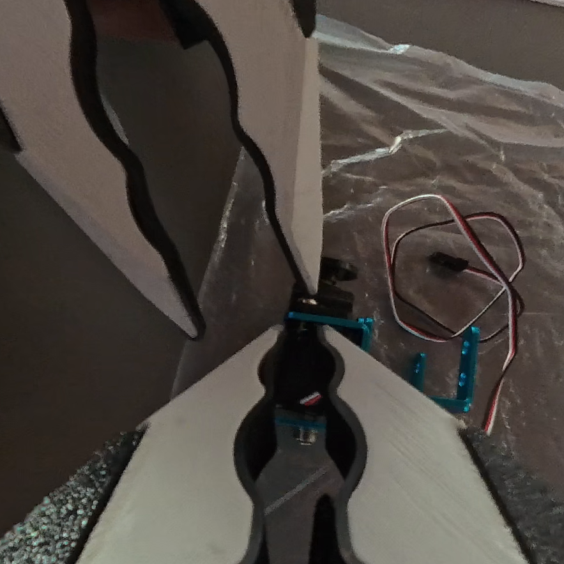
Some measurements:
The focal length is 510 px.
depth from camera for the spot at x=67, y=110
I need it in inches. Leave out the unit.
5.3
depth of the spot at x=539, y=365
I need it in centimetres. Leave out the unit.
20.6
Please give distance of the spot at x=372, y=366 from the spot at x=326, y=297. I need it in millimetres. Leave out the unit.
48
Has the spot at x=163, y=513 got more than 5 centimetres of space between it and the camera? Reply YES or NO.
YES.
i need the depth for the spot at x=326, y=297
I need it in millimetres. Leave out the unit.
157
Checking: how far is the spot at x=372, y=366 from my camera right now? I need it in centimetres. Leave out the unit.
11.0
